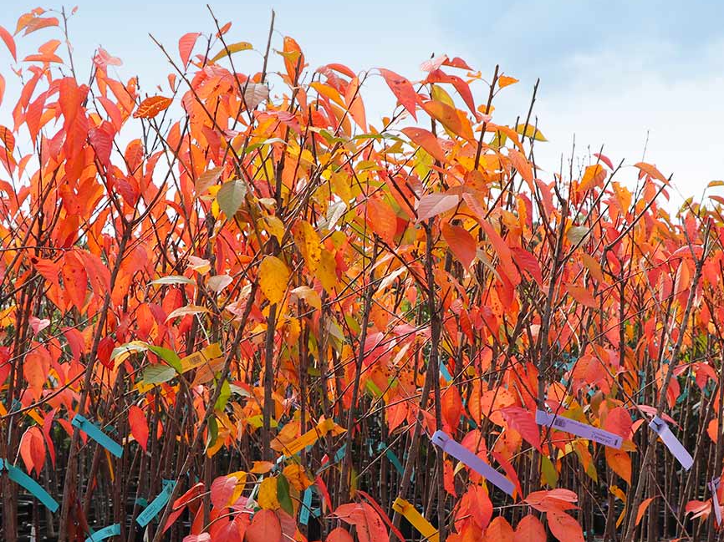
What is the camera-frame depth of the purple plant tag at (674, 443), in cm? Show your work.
Edge pixels: (652, 417), (691, 468)
Real size across the line of sight ≈ 12.8 cm
Apparent size = √((691 − 652)² + (468 − 417)²) = 64 px
Focal length ≈ 940 px
Depth = focal length × real size / apparent size = 940 × 12.8 / 64 = 188.0 cm
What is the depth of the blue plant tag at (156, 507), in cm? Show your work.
Edge pixels: (174, 480), (139, 526)
Real size across the line of sight ≈ 11.3 cm
Apparent size = √((174 − 139)² + (526 − 480)²) = 58 px
Depth = focal length × real size / apparent size = 940 × 11.3 / 58 = 183.1 cm
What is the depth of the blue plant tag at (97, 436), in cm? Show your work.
Edge pixels: (72, 418), (122, 454)
Real size across the line of sight ≈ 12.1 cm
Apparent size = √((122 − 72)² + (454 − 418)²) = 62 px
Depth = focal length × real size / apparent size = 940 × 12.1 / 62 = 183.5 cm
